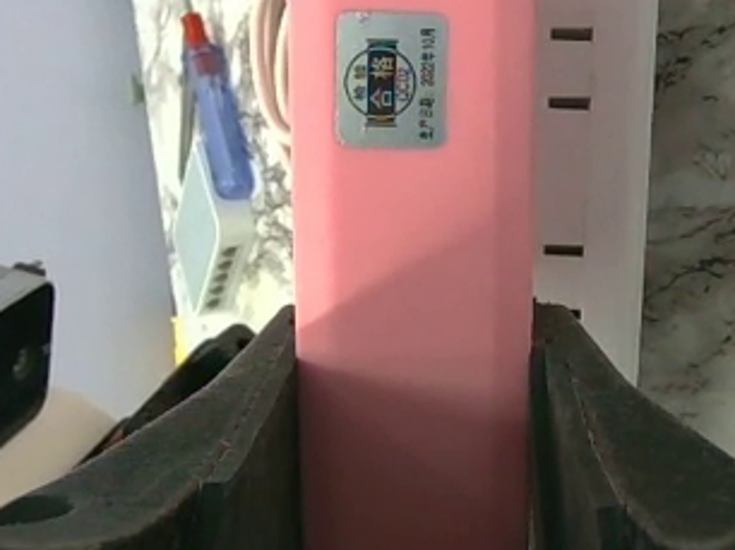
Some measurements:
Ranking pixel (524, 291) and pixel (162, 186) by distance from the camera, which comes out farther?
pixel (162, 186)

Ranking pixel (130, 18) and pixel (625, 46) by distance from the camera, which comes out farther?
pixel (130, 18)

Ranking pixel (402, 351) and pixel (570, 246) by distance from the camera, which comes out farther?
pixel (570, 246)

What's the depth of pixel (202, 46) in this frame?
about 57.1 cm

